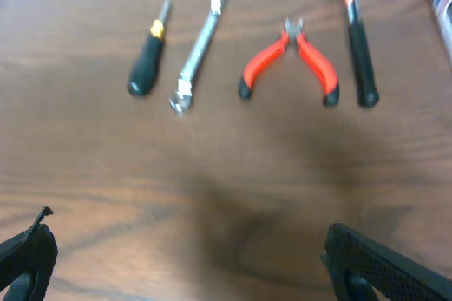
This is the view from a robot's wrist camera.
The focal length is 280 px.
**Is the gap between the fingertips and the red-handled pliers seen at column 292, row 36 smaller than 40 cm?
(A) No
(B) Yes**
(B) Yes

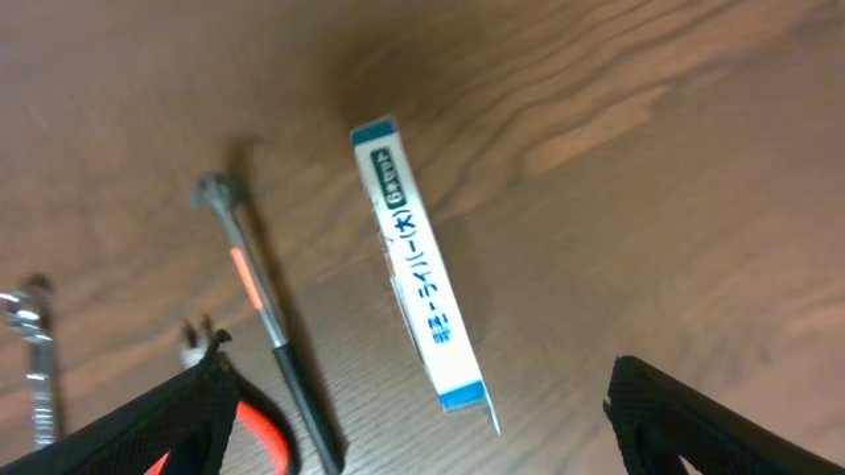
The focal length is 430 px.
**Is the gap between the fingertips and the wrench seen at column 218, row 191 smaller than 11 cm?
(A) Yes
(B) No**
(B) No

